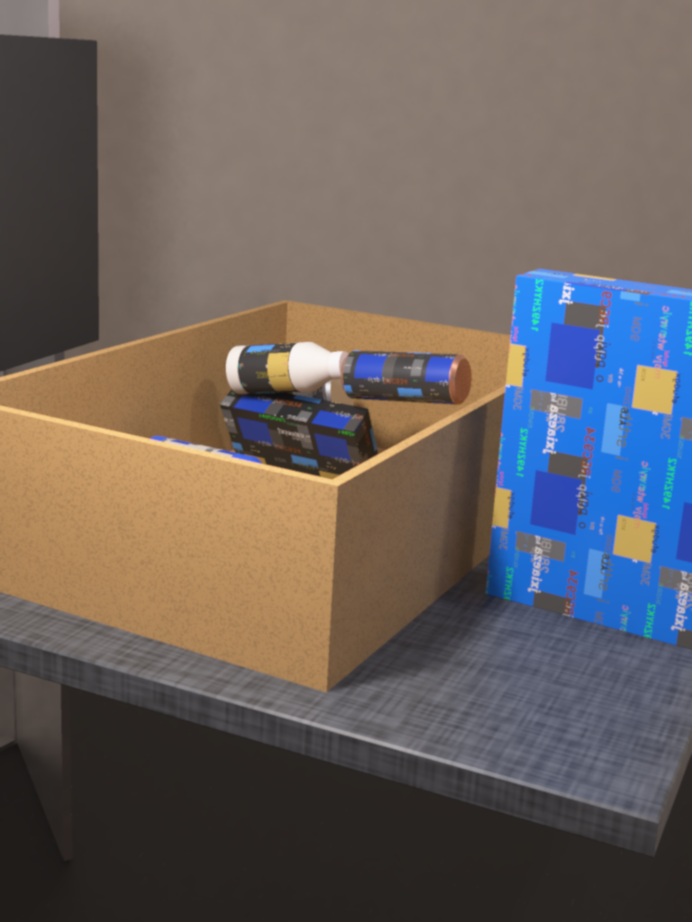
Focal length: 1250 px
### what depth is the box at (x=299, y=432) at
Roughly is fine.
1.4 meters

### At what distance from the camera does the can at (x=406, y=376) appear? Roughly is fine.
1.3 meters

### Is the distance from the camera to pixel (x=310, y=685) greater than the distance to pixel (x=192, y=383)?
nope

